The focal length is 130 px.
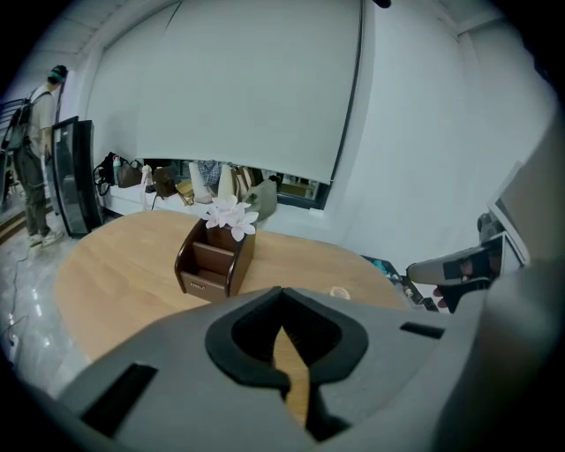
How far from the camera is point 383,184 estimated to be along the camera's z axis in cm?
63.7

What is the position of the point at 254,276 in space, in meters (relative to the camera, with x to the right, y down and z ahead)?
(-0.061, 0.118, 0.285)

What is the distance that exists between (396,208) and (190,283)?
1037mm

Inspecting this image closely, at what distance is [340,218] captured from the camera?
735mm

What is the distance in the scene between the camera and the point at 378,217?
2.368 ft

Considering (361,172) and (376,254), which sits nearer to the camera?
(361,172)

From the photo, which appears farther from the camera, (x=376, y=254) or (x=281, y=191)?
(x=281, y=191)

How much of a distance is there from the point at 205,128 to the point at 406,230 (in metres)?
1.579

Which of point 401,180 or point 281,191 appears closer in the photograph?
point 401,180

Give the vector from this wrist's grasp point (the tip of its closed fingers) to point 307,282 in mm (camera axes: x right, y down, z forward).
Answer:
(53, 86, 188)

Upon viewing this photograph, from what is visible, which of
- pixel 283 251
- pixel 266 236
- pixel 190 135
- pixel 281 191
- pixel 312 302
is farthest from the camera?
pixel 281 191

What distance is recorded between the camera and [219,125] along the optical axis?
71.4 cm

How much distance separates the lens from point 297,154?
79.3 centimetres

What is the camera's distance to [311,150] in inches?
30.64

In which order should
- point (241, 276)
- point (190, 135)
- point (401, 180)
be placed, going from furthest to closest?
point (190, 135) → point (401, 180) → point (241, 276)

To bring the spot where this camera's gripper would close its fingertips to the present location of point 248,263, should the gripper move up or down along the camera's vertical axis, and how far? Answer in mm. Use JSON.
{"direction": "down", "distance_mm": 35}

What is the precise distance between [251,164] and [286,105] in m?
0.441

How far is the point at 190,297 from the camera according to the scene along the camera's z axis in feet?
0.657

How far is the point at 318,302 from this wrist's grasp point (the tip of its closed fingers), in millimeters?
36

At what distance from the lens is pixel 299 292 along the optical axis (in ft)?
0.309

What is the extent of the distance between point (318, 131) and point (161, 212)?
0.938 metres

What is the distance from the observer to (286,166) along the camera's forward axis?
82.6 cm

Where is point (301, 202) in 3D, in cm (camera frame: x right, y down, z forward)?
(15.6, -17.5, 105.6)

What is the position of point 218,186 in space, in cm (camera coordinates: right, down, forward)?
(-37.1, -22.0, 72.2)

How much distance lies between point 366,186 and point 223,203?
2.381 ft

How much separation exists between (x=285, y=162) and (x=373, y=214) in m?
0.641

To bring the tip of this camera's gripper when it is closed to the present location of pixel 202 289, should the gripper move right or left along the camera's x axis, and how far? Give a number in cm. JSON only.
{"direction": "left", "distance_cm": 14.0}
